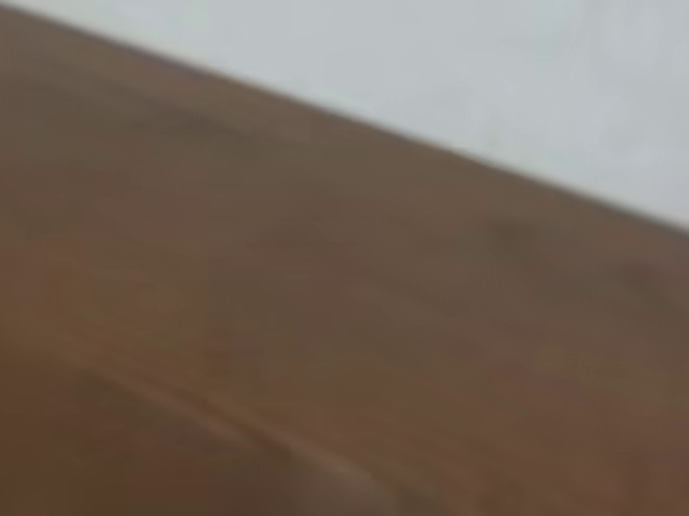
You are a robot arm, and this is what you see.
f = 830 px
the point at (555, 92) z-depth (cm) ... 57.9
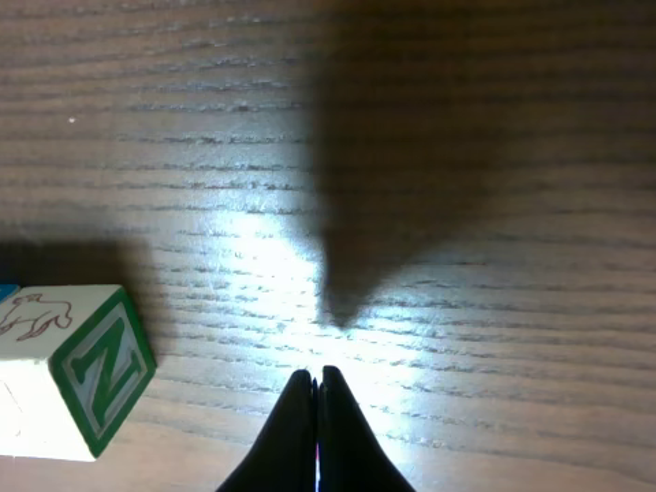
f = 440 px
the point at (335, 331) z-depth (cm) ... 10.7
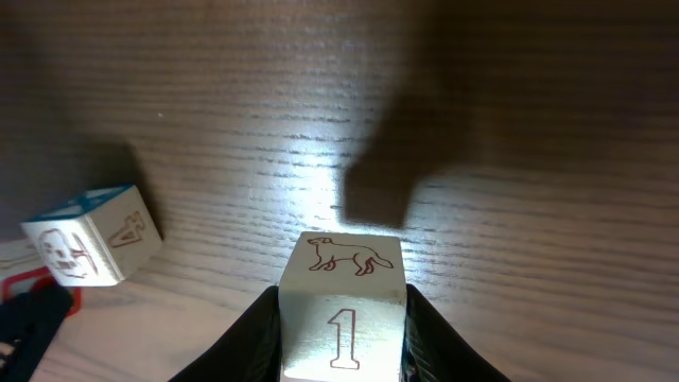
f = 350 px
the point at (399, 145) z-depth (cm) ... 11.1
